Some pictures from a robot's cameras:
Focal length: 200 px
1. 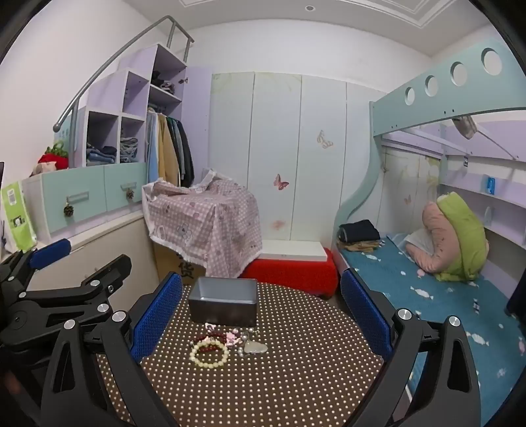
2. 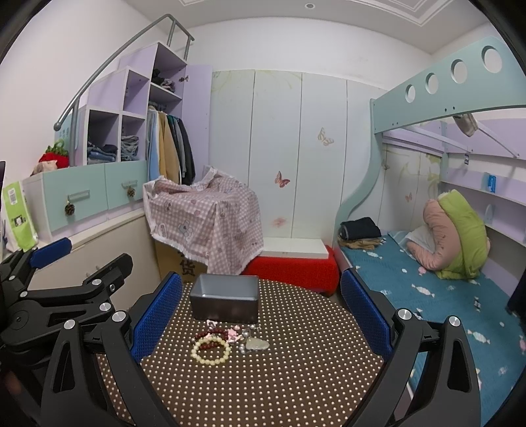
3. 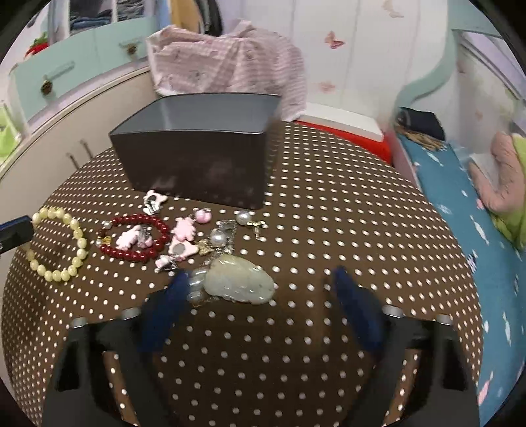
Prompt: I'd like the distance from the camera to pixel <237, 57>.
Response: About 53.9cm

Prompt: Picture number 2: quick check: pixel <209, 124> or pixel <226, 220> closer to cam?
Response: Pixel <226, 220>

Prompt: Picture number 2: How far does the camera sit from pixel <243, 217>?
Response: About 134.4cm

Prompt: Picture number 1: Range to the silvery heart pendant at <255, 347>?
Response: About 33.2cm

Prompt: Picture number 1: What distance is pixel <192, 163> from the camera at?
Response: About 156.5cm

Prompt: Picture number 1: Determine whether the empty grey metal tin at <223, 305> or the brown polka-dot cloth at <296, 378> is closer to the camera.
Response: The brown polka-dot cloth

